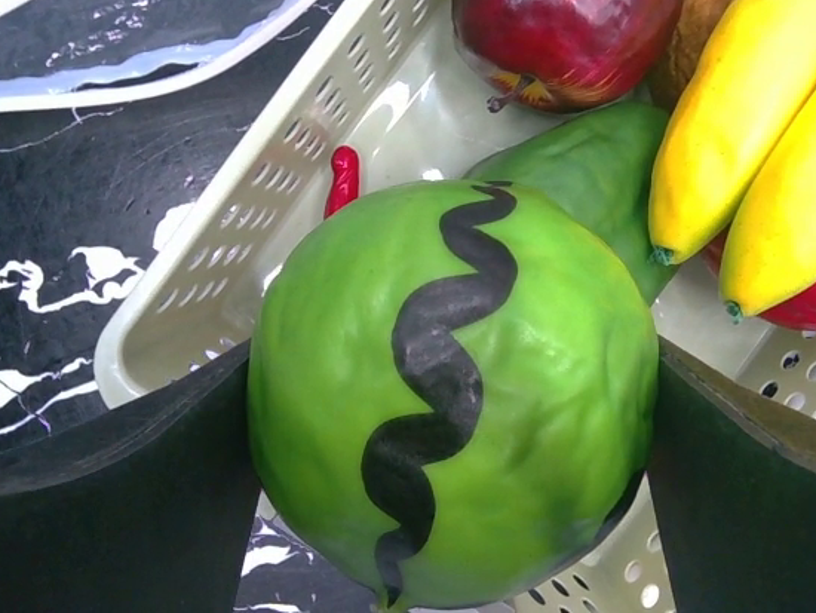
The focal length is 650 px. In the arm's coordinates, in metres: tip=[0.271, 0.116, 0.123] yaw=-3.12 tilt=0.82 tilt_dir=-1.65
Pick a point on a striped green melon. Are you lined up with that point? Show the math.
Striped green melon: at (451, 391)
Where the gripper would land if lowered vertically: (431, 339)
Error right in the image ≈ 0.000 m
Error up in the image ≈ 0.002 m
Image right, in the arm's axes = (cos(yaw), sin(yaw)) = (cos(-3.12), sin(-3.12)) = (-1.000, -0.022)
Image up, in the arm's axes = (-sin(yaw), cos(yaw)) = (0.022, -1.000)
Move = error right × image right + error up × image up = 0.000 × (-1.000, -0.022) + 0.002 × (0.022, -1.000) = (0.000, -0.002) m
Goal = tip + move = (0.271, 0.116) + (0.000, -0.002) = (0.271, 0.114) m
Length of the move = √(0.000² + (-0.002)²) = 0.002 m
Lined up (within 0.02 m)? 0.002 < 0.02, so yes
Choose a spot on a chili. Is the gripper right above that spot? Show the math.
Chili: at (344, 180)
Where the gripper would land if lowered vertically: (431, 339)
Error right in the image ≈ -0.025 m
Error up in the image ≈ 0.044 m
Image right, in the arm's axes = (cos(yaw), sin(yaw)) = (cos(-3.12), sin(-3.12)) = (-1.000, -0.022)
Image up, in the arm's axes = (-sin(yaw), cos(yaw)) = (0.022, -1.000)
Move = error right × image right + error up × image up = -0.025 × (-1.000, -0.022) + 0.044 × (0.022, -1.000) = (0.026, -0.043) m
Goal = tip + move = (0.271, 0.116) + (0.026, -0.043) = (0.297, 0.073) m
Length of the move = √(0.026² + (-0.043)²) = 0.050 m
Lined up (within 0.02 m)? 0.050 ≥ 0.02, so no
